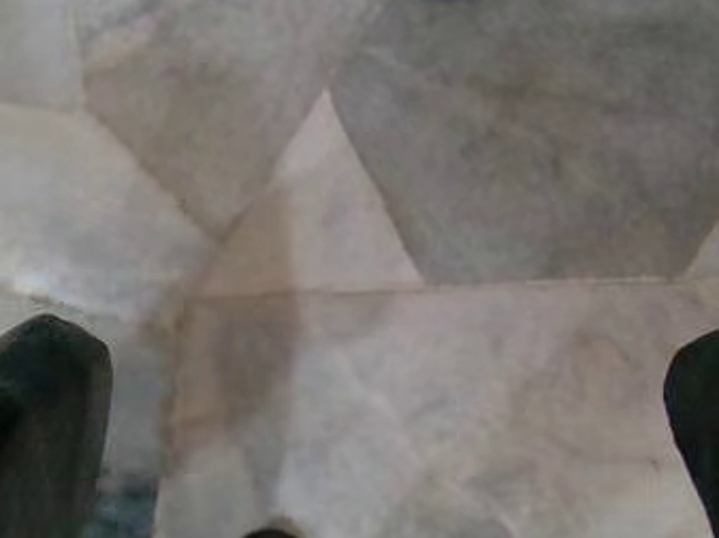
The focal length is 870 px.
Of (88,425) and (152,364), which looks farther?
(152,364)

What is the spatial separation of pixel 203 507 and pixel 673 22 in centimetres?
52.9

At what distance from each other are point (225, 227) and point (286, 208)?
0.168 ft

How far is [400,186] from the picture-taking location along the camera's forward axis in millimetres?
686

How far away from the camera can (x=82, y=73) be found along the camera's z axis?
28.18 inches

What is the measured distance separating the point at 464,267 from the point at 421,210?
5.6 centimetres

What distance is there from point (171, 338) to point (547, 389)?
0.947 ft

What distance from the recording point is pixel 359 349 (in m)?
0.663

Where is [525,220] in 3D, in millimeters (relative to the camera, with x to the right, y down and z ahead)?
(127, -36, 678)

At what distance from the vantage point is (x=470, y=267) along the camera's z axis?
0.672 metres

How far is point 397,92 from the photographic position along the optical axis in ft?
2.300

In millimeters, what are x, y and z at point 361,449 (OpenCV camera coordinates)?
(1, 136, 648)

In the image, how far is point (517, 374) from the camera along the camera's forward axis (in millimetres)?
656

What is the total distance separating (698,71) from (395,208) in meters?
0.263

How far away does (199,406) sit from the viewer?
659mm

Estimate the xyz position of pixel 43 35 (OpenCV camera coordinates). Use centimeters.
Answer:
(-26.6, -19.6, 72.5)

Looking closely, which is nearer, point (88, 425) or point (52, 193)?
point (88, 425)

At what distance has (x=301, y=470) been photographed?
0.647 m

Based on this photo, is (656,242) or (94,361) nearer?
(94,361)

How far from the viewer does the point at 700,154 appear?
686mm

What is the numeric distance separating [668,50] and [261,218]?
0.350 m
